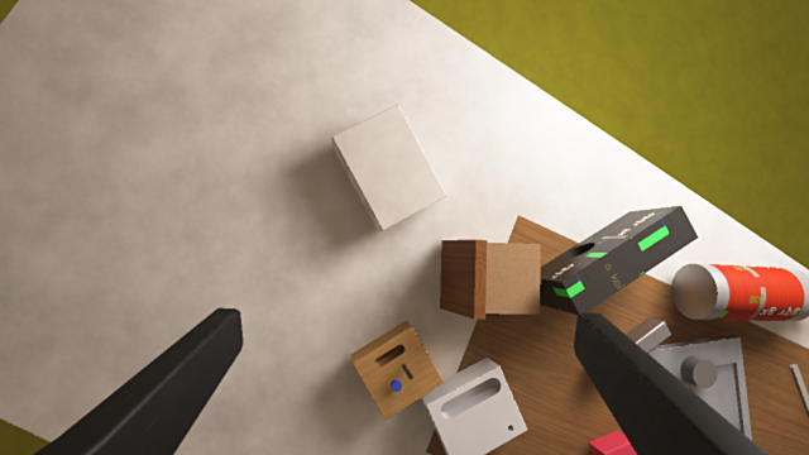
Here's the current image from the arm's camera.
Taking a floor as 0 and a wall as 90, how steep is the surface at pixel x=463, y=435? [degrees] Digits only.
0

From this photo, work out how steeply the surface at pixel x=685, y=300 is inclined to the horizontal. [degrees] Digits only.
90

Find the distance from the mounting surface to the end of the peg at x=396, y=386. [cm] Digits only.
0.6

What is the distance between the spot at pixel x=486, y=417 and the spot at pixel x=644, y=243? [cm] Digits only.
24.6

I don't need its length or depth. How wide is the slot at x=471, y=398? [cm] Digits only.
1.8

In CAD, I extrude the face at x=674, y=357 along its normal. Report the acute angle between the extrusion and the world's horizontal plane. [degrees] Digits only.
90

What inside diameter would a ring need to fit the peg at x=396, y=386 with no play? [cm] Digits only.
1.1

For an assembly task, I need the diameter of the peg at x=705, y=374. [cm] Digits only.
3.3

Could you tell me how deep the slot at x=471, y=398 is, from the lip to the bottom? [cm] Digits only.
1.9

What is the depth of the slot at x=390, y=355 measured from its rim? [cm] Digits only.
2.0

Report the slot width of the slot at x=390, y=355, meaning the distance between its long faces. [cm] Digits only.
1.0

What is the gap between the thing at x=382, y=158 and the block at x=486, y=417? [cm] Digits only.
18.3

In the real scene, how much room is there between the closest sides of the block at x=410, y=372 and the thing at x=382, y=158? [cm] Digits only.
10.4

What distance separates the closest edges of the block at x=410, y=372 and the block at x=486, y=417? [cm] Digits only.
0.9

